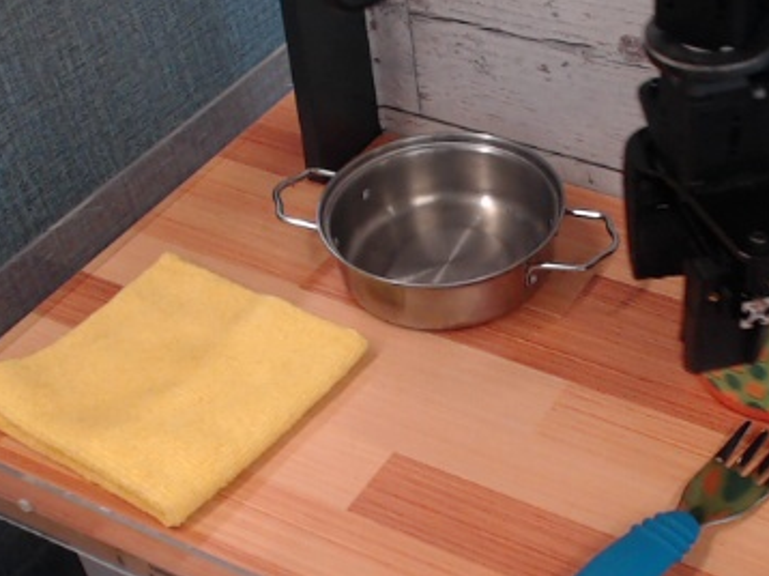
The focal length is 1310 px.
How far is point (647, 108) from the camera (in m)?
0.440
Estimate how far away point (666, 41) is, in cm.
38.1
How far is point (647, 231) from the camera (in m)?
0.466
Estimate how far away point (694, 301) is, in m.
0.414
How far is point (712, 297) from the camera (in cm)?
40.4
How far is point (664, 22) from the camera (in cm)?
38.1
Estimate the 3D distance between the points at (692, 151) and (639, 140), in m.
0.057
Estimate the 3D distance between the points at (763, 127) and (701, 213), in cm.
3.8
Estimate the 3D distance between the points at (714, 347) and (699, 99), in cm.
8.5
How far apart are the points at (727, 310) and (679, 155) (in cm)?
5.0
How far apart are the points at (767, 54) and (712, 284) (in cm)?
7.0
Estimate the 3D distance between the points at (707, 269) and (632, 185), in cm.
6.6
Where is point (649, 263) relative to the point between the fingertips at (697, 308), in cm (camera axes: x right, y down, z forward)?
-1.6, -1.8, 1.4
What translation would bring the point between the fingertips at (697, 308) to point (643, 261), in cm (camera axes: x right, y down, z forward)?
-1.8, -1.8, 1.3
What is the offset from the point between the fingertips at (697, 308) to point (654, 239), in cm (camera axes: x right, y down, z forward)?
-1.5, -2.5, 0.7
